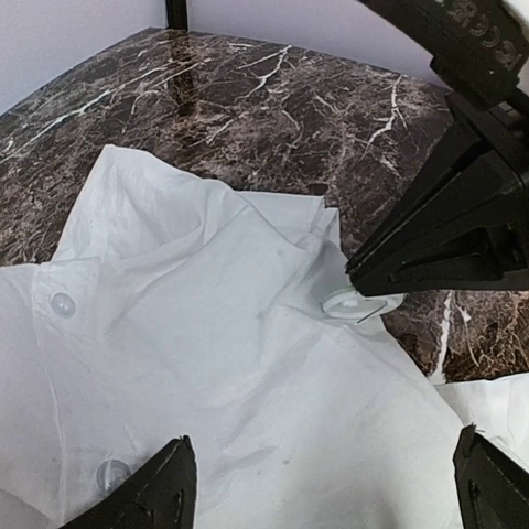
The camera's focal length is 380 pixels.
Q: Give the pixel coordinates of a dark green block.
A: Dark green block not found
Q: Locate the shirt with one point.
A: (184, 342)
